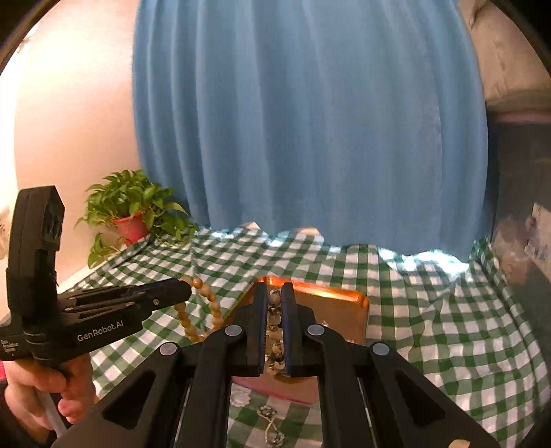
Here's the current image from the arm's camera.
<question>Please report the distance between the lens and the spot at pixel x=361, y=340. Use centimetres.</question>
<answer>29.9 centimetres</answer>
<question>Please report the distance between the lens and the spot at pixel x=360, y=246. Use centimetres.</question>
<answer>54.2 centimetres</answer>
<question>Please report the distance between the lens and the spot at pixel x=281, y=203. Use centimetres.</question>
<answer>62.5 centimetres</answer>
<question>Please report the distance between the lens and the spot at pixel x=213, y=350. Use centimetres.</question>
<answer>6.5 centimetres</answer>
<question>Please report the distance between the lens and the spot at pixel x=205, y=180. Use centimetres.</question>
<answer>65.5 centimetres</answer>
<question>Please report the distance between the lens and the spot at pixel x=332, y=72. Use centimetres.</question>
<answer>37.5 centimetres</answer>
